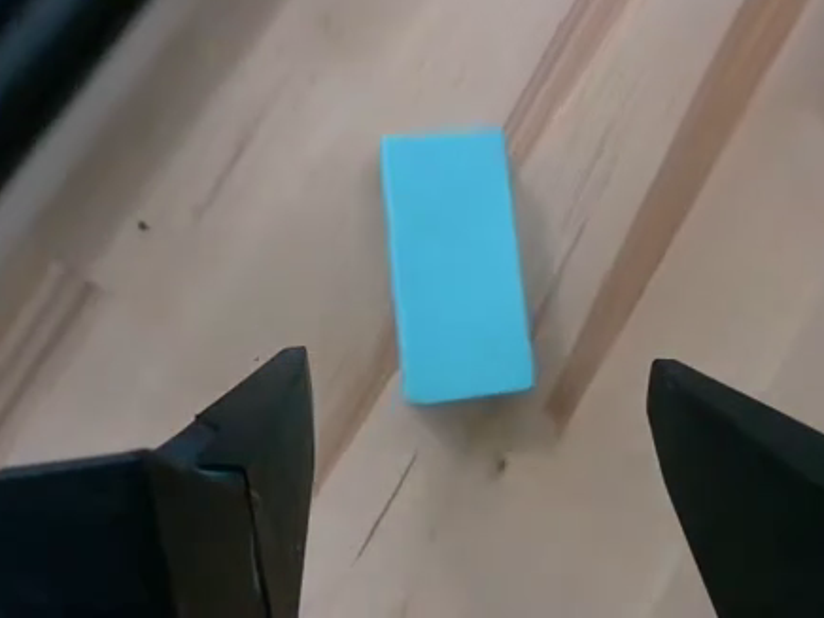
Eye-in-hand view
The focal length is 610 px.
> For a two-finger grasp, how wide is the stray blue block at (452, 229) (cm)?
2.8 cm
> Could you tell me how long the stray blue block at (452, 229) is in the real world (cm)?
5.9 cm
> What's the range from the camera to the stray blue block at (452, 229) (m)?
0.137 m
